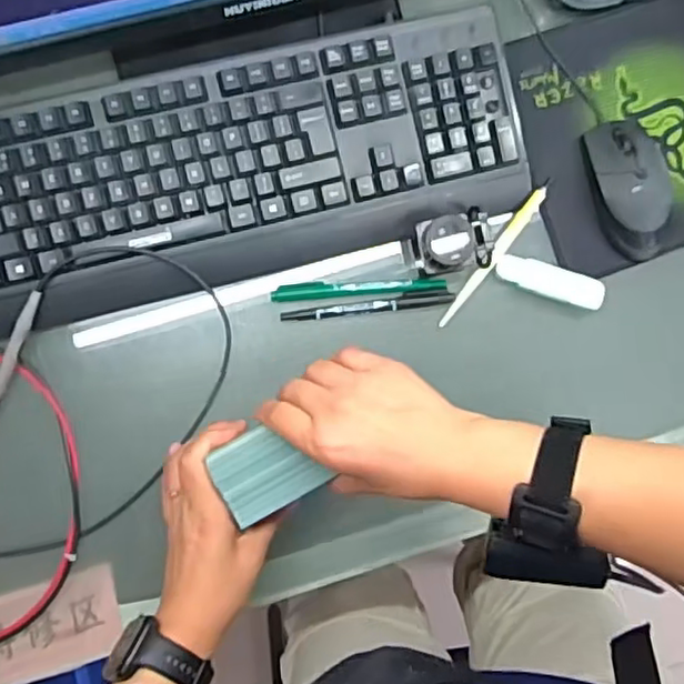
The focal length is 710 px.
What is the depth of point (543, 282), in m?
0.57
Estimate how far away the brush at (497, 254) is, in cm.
57.6
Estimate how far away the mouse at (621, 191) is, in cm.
58.0
